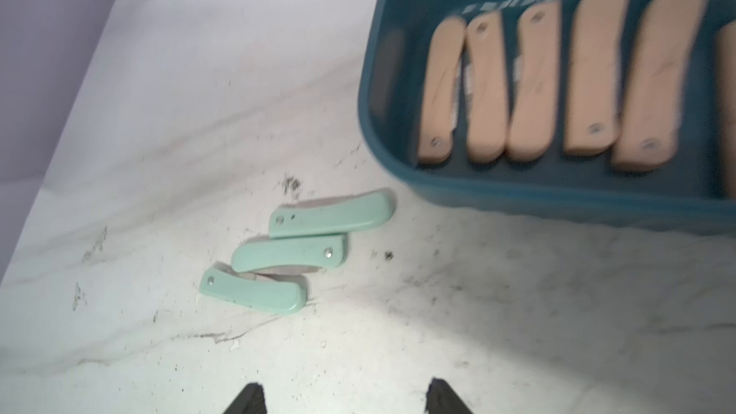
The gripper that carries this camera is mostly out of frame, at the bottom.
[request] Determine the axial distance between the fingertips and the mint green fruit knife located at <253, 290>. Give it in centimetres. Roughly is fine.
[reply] I'd say 12 centimetres.
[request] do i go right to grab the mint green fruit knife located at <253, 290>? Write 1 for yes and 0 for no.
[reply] 0
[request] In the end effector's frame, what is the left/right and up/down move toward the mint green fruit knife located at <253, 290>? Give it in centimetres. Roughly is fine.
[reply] Go 7 centimetres to the left and 5 centimetres down.
